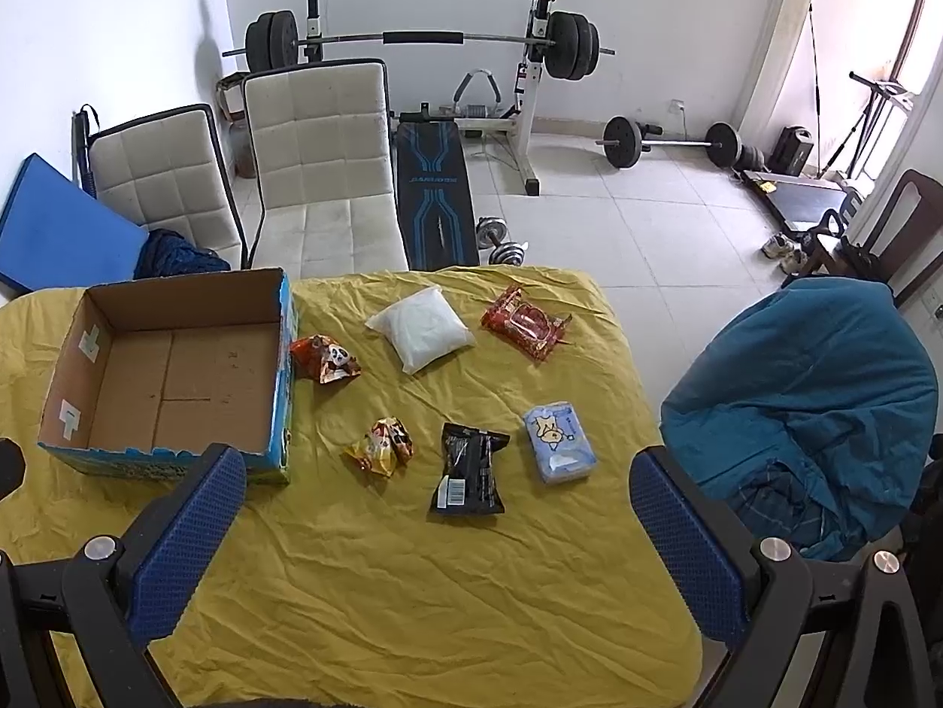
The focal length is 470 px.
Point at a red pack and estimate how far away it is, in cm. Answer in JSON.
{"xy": [526, 323], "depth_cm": 65.1}
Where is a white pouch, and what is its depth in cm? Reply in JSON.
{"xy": [421, 327], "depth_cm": 62.1}
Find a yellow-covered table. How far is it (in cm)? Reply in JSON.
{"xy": [440, 594], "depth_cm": 45.0}
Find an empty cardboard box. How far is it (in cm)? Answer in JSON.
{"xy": [94, 362], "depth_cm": 56.3}
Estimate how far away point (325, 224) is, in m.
1.277
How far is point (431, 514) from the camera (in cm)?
50.7
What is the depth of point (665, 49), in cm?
201.9
